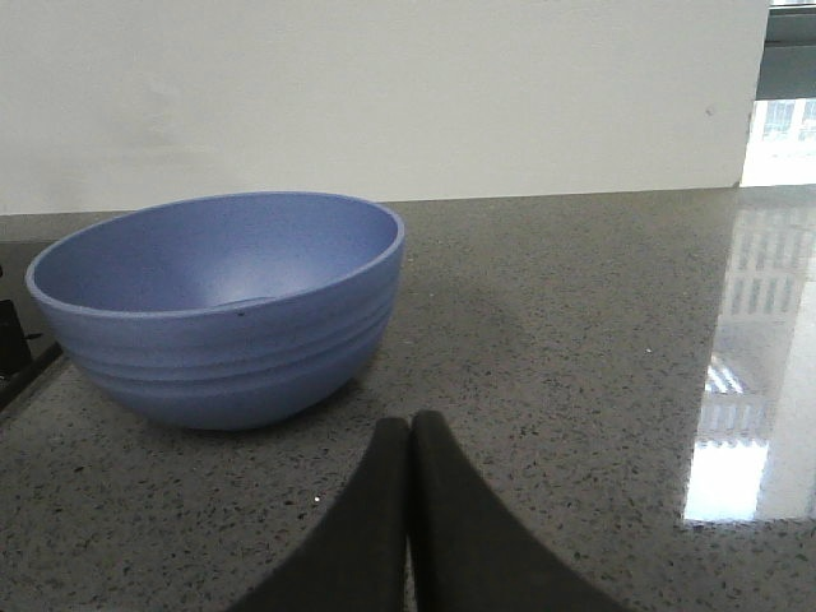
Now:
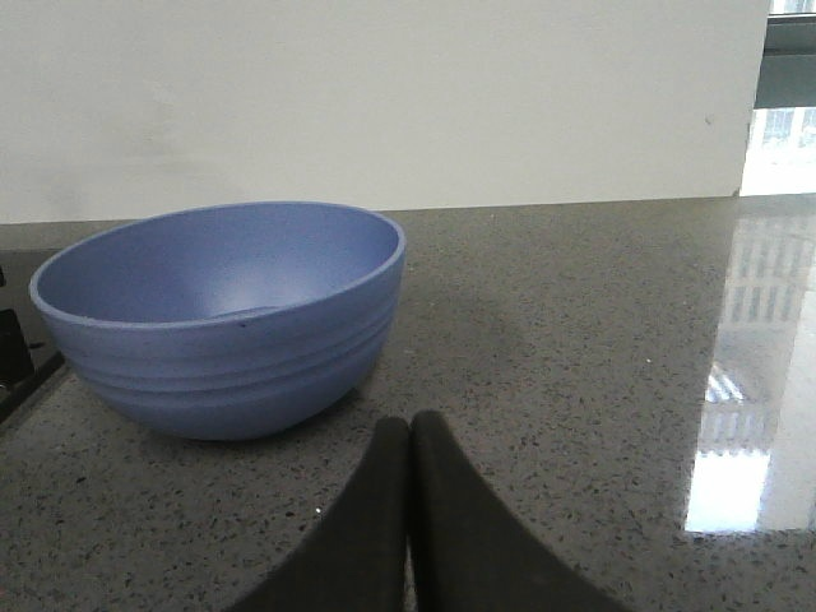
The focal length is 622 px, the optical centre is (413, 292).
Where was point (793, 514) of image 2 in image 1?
[793, 502]
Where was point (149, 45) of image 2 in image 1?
[147, 34]
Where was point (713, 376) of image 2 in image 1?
[712, 367]
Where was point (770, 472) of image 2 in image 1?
[770, 461]
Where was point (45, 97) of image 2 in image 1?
[42, 87]
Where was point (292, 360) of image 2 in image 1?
[290, 349]
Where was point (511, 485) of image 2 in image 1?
[511, 474]
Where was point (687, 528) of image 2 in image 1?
[687, 516]
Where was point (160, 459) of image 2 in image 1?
[158, 449]
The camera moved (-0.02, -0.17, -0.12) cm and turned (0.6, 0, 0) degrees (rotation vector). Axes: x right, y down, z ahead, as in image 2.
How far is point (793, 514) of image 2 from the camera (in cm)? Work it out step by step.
Same point in image 1: (793, 502)
Lens distortion: small
Corrected for the turn = (793, 502) rotated by (-0.6, 0, 0) degrees = (794, 509)
Shift in y = 509 - 514 = -5 px, too small to triangulate
Depth by eye ≈ 21.5 cm
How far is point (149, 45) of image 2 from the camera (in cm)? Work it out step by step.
Same point in image 1: (147, 34)
Lens distortion: small
Corrected for the turn = (147, 34) rotated by (-0.6, 0, 0) degrees = (148, 42)
Shift in y = 42 - 45 = -3 px, too small to triangulate
Depth by eye ≈ 52.7 cm
